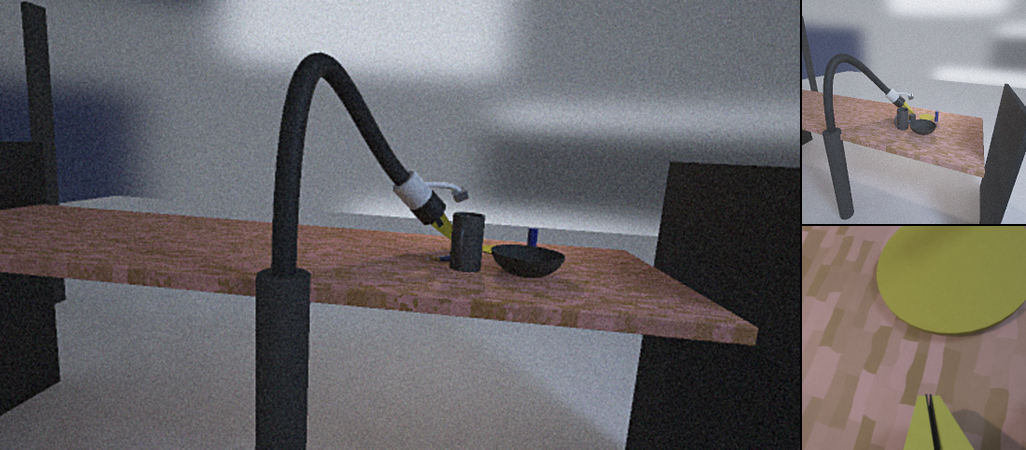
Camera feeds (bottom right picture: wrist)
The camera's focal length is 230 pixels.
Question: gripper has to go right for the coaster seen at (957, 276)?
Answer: Yes

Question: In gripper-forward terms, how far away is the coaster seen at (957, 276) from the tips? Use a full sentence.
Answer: The coaster seen at (957, 276) lies ahead of the gripper tips, along the gripper axis, by 5.7 cm.

